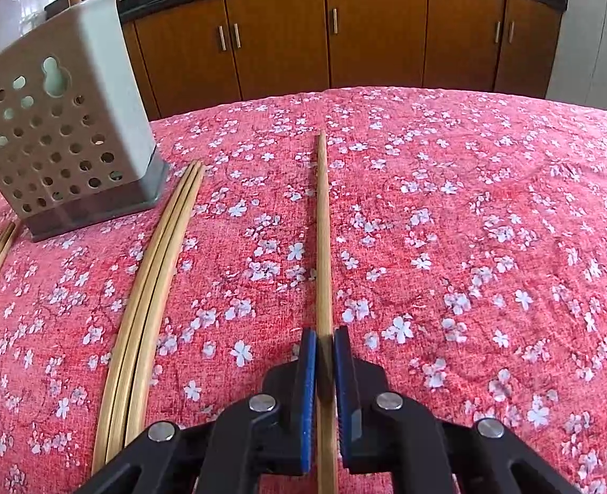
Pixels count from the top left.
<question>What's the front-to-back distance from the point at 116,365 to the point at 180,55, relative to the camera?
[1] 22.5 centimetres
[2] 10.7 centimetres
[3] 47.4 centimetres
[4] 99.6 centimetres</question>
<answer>[4] 99.6 centimetres</answer>
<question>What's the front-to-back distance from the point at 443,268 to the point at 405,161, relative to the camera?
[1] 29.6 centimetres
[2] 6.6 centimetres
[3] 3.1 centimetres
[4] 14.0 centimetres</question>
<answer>[2] 6.6 centimetres</answer>
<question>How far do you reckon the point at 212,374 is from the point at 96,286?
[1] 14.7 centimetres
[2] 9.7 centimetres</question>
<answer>[2] 9.7 centimetres</answer>
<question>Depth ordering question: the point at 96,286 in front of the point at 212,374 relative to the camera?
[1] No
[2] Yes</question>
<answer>[1] No</answer>
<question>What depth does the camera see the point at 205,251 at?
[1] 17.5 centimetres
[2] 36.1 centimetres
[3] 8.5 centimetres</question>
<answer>[1] 17.5 centimetres</answer>
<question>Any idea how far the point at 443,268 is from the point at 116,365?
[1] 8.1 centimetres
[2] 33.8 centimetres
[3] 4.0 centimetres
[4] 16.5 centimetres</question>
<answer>[4] 16.5 centimetres</answer>
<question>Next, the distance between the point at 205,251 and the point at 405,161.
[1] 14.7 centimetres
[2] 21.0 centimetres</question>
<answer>[1] 14.7 centimetres</answer>
